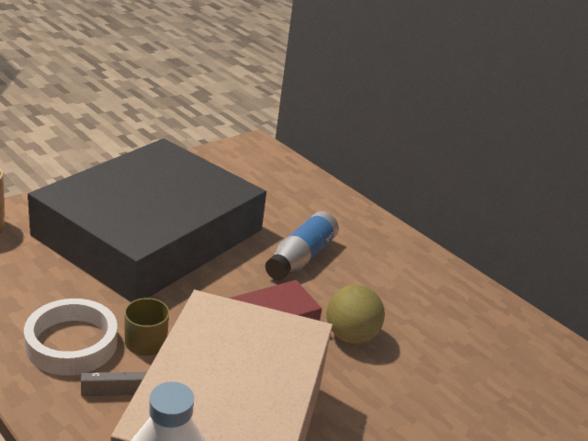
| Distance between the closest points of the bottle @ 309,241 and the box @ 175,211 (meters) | 0.053m |
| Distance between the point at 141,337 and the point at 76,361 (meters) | 0.070m |
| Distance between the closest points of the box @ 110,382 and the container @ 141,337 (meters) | 0.046m |
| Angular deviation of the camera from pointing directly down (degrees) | 57 deg |
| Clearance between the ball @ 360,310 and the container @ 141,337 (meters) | 0.178m |
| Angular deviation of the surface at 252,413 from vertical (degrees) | 90 deg |
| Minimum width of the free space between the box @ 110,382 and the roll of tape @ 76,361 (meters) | 0.021m |
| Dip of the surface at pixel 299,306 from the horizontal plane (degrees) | 0 deg |
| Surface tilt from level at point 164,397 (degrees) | 0 deg |
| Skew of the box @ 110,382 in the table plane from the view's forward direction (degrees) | 76 deg |
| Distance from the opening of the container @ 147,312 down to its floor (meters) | 0.039m |
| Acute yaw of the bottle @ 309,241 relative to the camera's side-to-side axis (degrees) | 60 deg |
